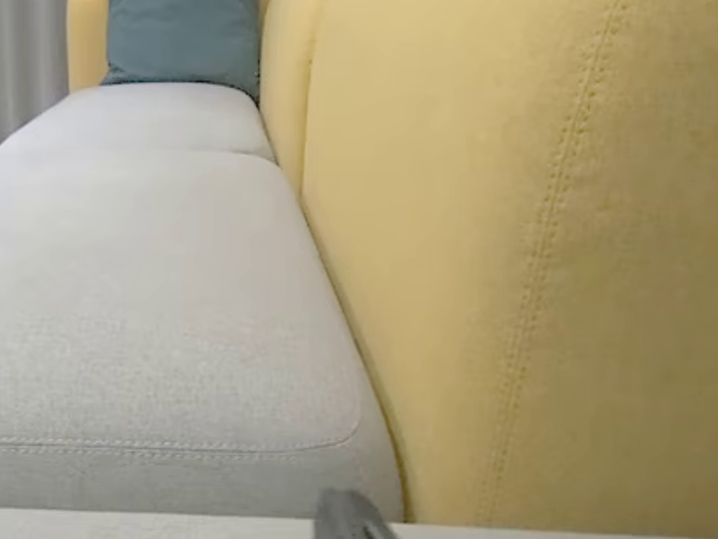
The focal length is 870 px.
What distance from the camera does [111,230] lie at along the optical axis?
3.141ft

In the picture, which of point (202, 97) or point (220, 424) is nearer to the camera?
point (220, 424)

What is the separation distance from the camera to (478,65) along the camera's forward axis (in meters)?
0.614

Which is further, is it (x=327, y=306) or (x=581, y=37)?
(x=327, y=306)

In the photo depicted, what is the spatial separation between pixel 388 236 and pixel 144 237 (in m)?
0.292

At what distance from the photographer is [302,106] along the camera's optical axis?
5.531 ft

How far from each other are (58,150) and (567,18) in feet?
3.817

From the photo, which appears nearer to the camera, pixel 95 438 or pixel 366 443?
pixel 95 438

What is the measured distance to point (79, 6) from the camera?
2.766 meters

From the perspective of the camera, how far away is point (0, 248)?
86.0 cm

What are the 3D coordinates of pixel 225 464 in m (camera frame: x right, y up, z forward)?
(-0.087, -0.130, 0.579)

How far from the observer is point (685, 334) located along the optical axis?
1.750 feet

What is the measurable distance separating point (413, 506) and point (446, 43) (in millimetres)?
337

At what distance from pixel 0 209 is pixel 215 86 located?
165.4 centimetres

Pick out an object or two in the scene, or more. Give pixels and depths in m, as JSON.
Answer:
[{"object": "teal pillow", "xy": [181, 11], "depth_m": 2.680}]

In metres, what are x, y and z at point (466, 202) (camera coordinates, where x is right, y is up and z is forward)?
(0.063, 0.039, 0.596)

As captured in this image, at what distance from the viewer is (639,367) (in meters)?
0.538

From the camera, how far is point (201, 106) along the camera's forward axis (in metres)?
2.212
